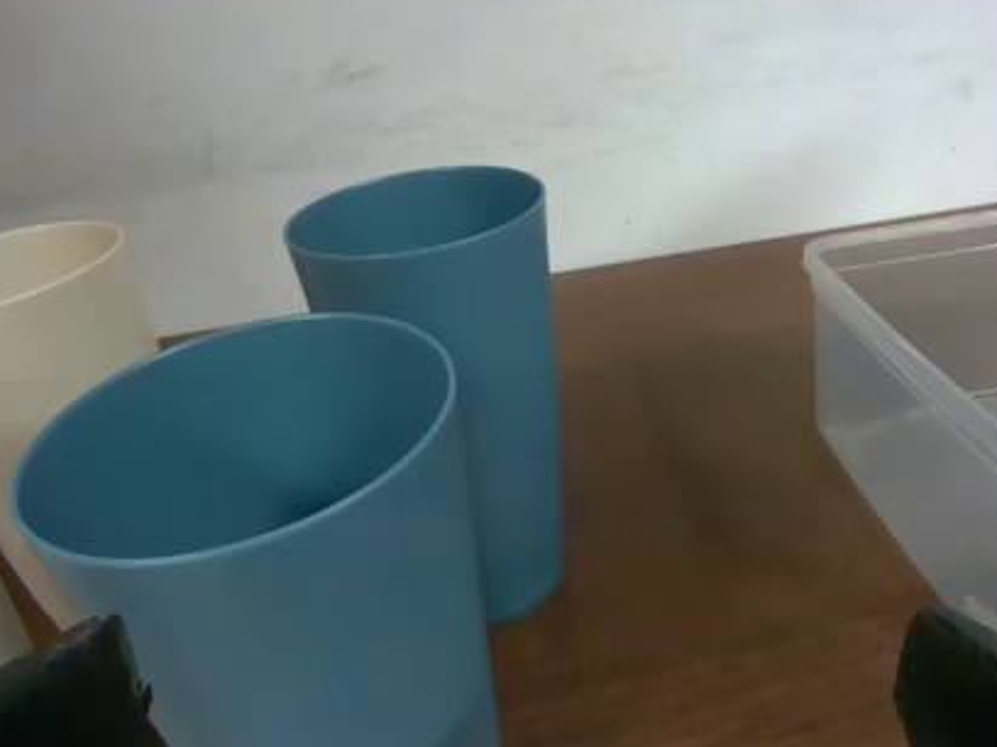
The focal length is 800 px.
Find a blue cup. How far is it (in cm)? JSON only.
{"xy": [240, 484], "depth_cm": 22.7}
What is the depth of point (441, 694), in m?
0.185
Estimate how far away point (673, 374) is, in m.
0.477
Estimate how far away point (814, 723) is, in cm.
27.1
